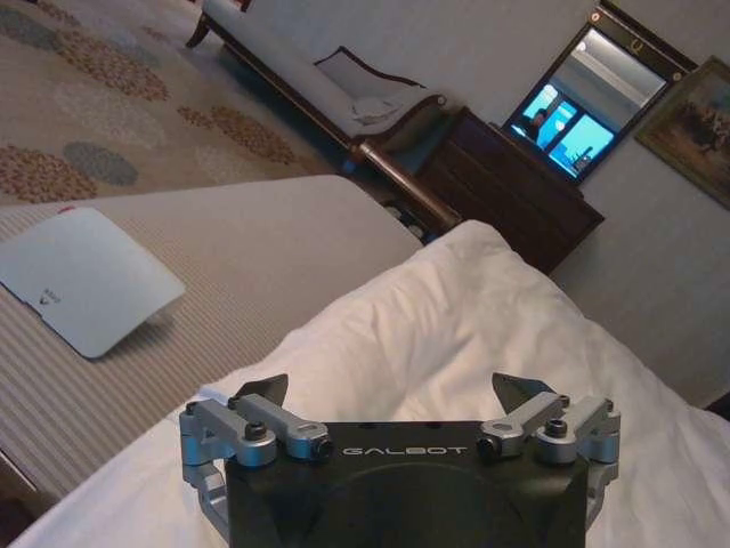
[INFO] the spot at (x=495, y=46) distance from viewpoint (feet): 10
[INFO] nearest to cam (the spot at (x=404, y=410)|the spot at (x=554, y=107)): spot at (x=404, y=410)
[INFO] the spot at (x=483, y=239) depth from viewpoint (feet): 5
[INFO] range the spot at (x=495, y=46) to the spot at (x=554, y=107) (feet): 2
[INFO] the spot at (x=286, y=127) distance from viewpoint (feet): 10
